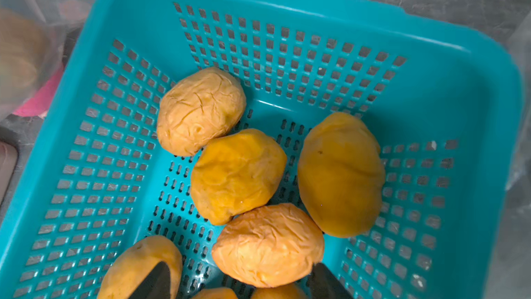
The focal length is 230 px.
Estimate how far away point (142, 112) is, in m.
0.217
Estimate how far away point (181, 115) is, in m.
0.200
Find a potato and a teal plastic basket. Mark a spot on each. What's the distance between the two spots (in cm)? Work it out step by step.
Potato: pixel (268, 247), depth ≈ 16.5 cm
Teal plastic basket: pixel (322, 53), depth ≈ 15.6 cm
Gap across the image ≈ 13.0 cm
Depth gap = 16.5 - 15.6 = 0.9 cm
Straight-line distance = sqrt(gap across the image^2 + depth gap^2) = sqrt(13.0^2 + 0.9^2) = 13.0 cm
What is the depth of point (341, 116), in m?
0.174
